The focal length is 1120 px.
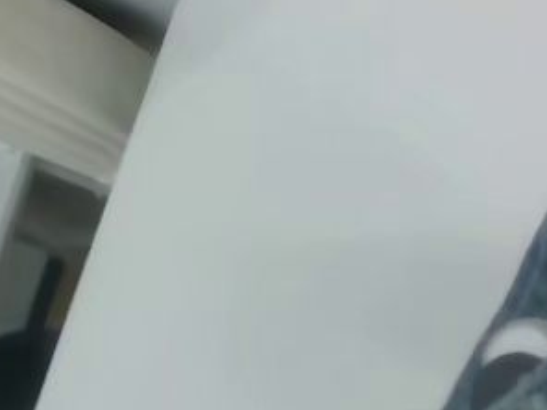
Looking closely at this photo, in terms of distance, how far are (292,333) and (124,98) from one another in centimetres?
44.9

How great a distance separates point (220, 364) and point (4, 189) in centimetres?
115.4

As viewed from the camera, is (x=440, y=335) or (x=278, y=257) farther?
(x=278, y=257)

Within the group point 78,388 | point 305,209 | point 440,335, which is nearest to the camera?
point 440,335

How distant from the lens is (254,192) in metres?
0.754

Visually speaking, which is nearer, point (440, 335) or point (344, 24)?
point (440, 335)

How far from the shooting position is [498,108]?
0.572 meters

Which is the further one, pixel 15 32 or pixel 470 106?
pixel 15 32

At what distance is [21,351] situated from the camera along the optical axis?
244.4 cm

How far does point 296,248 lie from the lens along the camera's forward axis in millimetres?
684

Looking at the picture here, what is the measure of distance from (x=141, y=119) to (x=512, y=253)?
1.672ft

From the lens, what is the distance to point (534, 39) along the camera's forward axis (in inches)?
22.35

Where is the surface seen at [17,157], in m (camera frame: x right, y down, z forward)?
(-0.409, -0.077, 1.780)

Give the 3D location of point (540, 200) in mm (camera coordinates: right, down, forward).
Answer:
(118, -1, 523)

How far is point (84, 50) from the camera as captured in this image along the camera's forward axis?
103.0 centimetres

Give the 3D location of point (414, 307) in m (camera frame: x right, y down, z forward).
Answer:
(0.070, 0.052, 0.570)

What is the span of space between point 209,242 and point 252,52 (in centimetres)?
14.8

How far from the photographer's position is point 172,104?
3.046 feet

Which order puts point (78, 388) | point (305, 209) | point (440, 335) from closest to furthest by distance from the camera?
point (440, 335)
point (305, 209)
point (78, 388)

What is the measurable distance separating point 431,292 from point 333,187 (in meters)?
0.130

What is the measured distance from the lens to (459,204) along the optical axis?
1.870 ft

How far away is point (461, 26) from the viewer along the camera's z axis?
625 millimetres

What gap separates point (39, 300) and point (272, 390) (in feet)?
6.759
